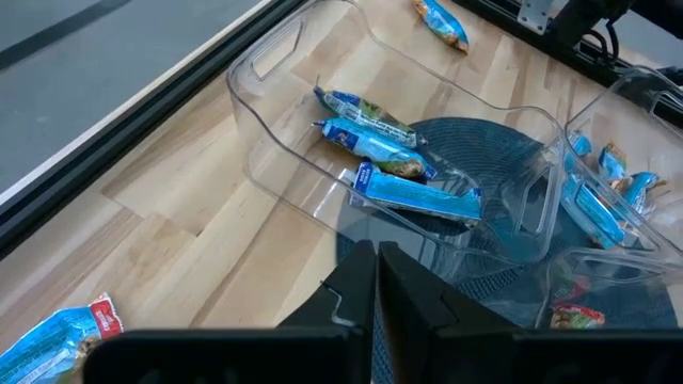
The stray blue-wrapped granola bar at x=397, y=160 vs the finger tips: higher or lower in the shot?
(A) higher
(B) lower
A
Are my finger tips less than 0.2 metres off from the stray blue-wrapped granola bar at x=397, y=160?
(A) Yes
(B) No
B
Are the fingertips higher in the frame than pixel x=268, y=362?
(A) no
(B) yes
B
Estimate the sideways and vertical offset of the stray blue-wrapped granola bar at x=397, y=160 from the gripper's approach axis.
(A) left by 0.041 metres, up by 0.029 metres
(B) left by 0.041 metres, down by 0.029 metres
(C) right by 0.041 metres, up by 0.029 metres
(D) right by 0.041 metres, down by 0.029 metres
D
